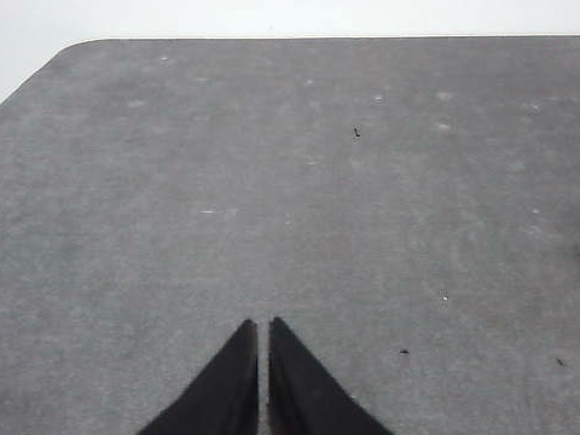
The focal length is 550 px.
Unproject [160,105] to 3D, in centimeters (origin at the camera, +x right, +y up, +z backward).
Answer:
(-12.4, 10.7, -51.6)

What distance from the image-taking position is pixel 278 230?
0.353 m

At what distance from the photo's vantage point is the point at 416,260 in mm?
330

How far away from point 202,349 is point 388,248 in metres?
0.133

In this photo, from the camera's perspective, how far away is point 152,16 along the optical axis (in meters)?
0.667

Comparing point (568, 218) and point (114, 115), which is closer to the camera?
point (568, 218)

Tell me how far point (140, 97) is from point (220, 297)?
306mm

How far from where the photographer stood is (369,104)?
52.1cm

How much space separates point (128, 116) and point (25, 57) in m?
0.296

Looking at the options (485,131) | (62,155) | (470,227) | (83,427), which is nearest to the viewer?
(83,427)

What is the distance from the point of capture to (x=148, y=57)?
2.111ft

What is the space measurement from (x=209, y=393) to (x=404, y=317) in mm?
216

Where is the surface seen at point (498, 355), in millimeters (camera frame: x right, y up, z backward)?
(100, -66, -271)

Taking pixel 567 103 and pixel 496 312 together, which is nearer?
pixel 496 312

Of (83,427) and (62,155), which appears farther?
(62,155)

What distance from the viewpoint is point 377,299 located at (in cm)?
30.2

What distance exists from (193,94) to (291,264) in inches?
11.04

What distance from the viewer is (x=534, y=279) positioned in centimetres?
31.8

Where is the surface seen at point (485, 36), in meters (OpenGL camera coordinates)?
(0.243, 0.226, -0.695)

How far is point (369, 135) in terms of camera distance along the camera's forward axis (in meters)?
0.467

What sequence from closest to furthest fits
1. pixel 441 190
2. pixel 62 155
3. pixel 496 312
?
pixel 496 312, pixel 441 190, pixel 62 155

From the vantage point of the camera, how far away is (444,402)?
248 mm

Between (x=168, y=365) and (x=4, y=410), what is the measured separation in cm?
7.3
